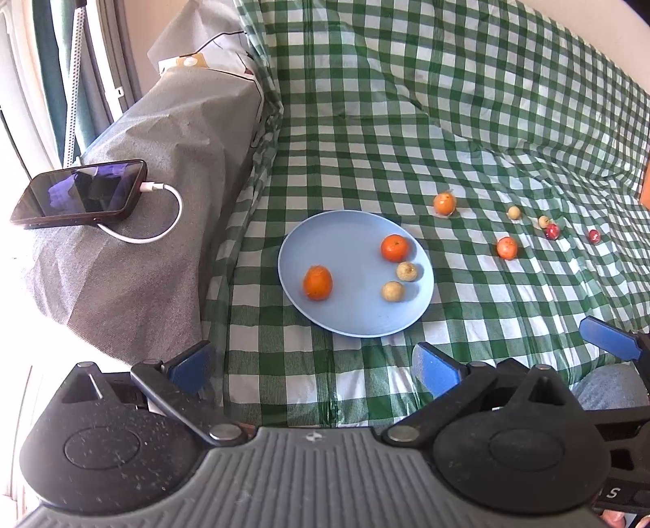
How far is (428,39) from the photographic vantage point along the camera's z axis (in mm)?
480

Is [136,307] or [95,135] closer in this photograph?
[136,307]

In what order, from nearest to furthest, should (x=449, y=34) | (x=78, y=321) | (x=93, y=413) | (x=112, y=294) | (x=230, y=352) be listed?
(x=93, y=413)
(x=78, y=321)
(x=112, y=294)
(x=230, y=352)
(x=449, y=34)

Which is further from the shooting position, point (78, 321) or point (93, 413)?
point (78, 321)

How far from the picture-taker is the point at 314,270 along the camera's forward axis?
0.343 metres

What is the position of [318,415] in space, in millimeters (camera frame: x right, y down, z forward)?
(2, 145, 279)

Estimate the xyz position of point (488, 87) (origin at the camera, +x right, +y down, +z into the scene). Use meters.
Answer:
(0.409, -0.436, 0.534)

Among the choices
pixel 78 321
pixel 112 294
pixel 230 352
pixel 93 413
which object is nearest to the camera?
pixel 93 413

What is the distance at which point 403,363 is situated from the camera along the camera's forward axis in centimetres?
31.6

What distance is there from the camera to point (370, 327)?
0.335m

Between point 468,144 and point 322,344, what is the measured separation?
0.527 meters

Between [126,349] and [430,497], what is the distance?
0.232 metres

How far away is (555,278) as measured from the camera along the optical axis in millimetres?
400

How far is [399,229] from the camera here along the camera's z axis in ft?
1.336

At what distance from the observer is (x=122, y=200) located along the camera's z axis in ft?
0.694

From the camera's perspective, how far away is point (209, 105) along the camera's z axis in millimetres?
351

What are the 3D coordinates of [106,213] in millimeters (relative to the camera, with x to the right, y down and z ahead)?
(-173, -48, 202)

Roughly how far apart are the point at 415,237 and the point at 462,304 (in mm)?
126

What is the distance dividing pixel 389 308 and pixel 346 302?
0.052 meters

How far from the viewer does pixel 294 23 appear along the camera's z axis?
0.478 m

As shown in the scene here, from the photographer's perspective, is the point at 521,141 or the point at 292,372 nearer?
the point at 292,372

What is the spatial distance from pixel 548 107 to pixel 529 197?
12.02 inches

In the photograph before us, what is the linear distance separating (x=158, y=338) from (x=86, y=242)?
4.09 inches
